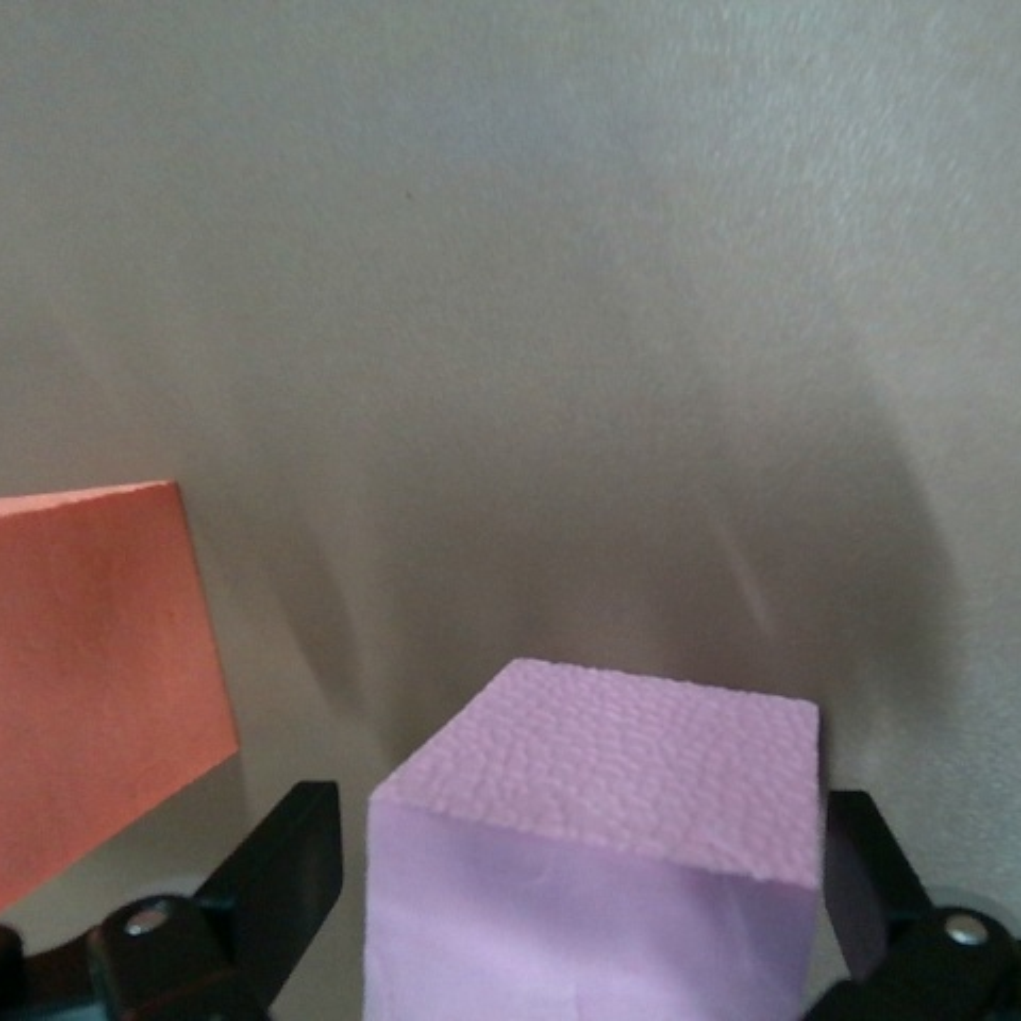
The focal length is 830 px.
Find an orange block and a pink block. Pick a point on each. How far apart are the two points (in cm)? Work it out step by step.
Orange block: at (88, 700), depth ≈ 14.7 cm
Pink block: at (594, 851), depth ≈ 10.4 cm
Gap across the image ≈ 9.4 cm
Depth gap = 14.7 − 10.4 = 4.3 cm
Total distance = √(gap across the image² + depth gap²) = √(9.4² + 4.3²) = 10.3 cm
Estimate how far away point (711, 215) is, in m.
0.14
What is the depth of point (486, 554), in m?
0.16
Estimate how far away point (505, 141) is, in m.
0.15
